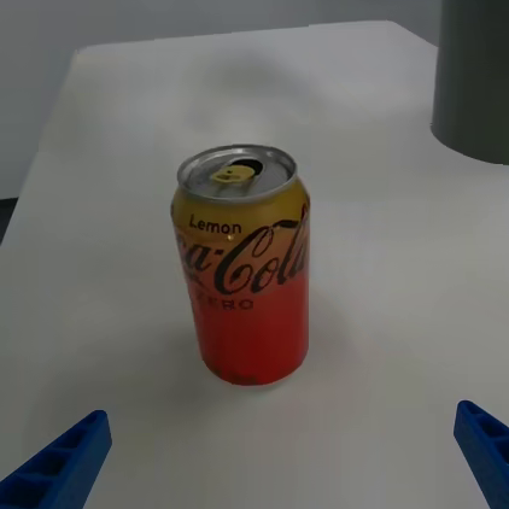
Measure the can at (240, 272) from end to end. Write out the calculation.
Actual size ≈ 12.7 cm
Edge pixels: (240, 145), (240, 384)
Size in the image = 384 − 145 = 239 px
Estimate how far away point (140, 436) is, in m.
0.24
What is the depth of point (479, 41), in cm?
42.4
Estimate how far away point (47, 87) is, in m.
1.57
